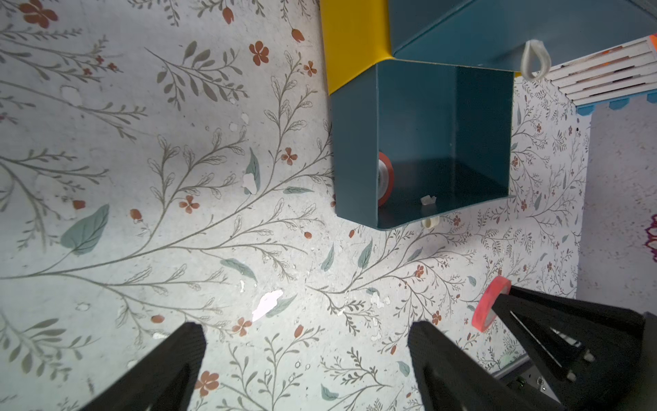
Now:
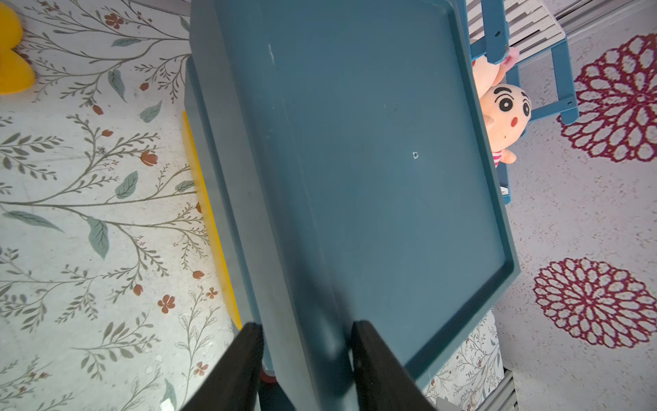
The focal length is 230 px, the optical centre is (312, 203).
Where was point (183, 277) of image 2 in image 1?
[280, 29]
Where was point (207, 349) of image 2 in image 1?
[299, 136]
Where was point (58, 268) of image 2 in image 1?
out of view
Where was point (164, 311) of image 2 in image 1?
[256, 62]
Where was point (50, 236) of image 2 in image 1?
out of view
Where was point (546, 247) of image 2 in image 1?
out of view
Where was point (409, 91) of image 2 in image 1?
out of view
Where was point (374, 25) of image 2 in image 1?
out of view
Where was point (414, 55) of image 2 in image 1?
out of view
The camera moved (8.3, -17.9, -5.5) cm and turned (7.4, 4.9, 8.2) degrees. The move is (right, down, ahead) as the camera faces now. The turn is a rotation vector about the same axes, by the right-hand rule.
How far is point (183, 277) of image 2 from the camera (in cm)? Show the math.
Same point in image 1: (280, 29)
Lens distortion: small, but non-square pixels can throw off triangulation
Estimated depth ≈ 25.5 cm
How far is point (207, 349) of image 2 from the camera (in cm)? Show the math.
Same point in image 1: (299, 136)
Lens distortion: small, but non-square pixels can throw off triangulation
Estimated depth ≈ 25.8 cm
